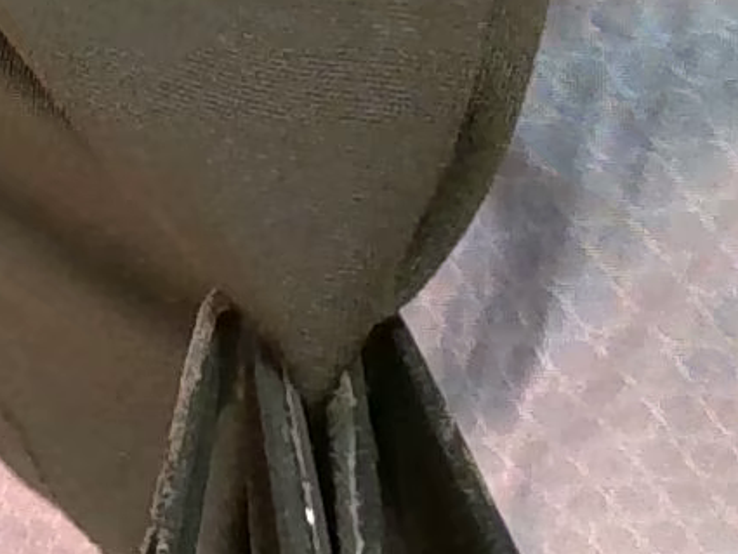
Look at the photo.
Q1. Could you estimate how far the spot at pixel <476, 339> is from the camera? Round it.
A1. 18 cm

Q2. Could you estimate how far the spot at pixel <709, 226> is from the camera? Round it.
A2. 16 cm

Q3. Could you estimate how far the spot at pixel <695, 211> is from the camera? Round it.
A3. 16 cm

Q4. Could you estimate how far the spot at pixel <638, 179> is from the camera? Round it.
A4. 16 cm

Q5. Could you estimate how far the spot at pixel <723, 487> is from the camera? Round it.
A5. 17 cm

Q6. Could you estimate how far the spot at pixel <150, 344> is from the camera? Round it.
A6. 17 cm

